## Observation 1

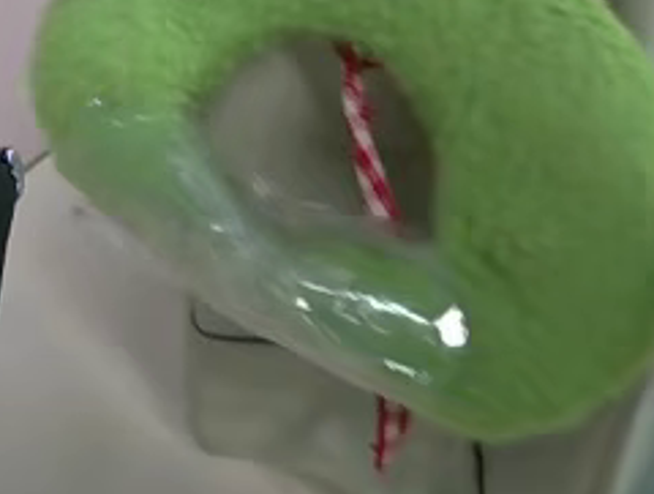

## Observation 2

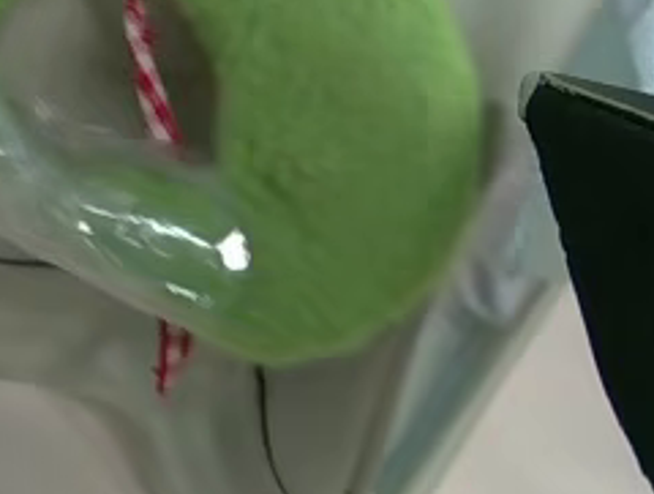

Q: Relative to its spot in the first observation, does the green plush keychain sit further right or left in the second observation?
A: left
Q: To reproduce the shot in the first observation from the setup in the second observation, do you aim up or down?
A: up
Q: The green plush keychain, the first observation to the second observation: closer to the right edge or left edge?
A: left edge
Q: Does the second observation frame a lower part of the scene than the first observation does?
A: yes
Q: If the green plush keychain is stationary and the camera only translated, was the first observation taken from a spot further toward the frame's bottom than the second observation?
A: no
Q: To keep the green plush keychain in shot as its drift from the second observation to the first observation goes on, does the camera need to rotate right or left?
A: right
